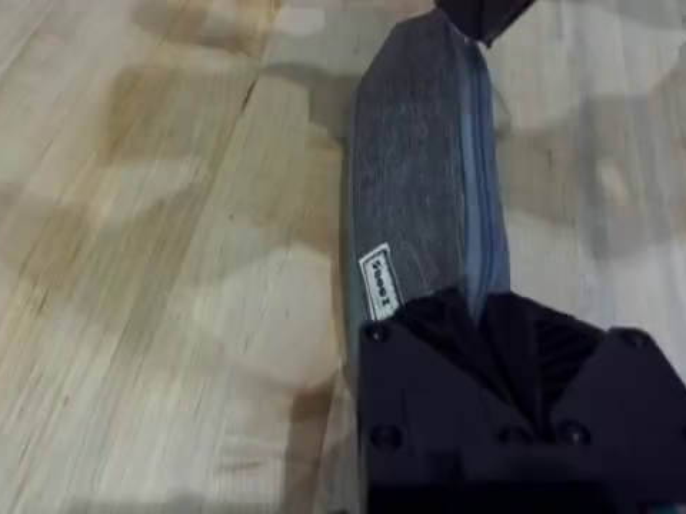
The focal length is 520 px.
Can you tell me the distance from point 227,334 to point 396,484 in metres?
0.182

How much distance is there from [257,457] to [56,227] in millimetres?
156

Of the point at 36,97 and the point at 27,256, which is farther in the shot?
the point at 36,97

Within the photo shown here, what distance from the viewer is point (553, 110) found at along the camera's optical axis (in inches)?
15.42

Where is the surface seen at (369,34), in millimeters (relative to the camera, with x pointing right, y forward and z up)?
(20, 391, 166)

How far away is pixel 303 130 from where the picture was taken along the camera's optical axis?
333mm

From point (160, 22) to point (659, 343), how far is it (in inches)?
14.90

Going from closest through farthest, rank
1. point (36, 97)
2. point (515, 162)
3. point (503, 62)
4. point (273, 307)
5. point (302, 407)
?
point (302, 407) < point (273, 307) < point (36, 97) < point (515, 162) < point (503, 62)

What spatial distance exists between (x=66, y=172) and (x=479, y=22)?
0.224m

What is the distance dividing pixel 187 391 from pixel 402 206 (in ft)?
0.433

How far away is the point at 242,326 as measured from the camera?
0.863 ft

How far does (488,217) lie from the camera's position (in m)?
0.218

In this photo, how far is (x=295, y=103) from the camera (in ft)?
1.125

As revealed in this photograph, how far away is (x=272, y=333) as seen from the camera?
0.264m

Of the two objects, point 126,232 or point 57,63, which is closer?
point 126,232

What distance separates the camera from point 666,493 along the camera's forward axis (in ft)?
0.278

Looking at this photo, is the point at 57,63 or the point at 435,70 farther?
the point at 57,63

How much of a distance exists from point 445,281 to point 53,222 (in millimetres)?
201

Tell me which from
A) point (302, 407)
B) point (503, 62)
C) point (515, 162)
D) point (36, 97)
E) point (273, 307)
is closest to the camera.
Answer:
point (302, 407)

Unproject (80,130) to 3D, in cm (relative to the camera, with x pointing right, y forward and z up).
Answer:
(-15.0, 30.0, 7.2)

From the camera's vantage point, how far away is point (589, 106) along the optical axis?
0.402m

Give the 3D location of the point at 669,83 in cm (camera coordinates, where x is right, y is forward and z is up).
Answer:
(27.5, 43.7, 14.6)

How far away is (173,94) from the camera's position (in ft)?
1.069
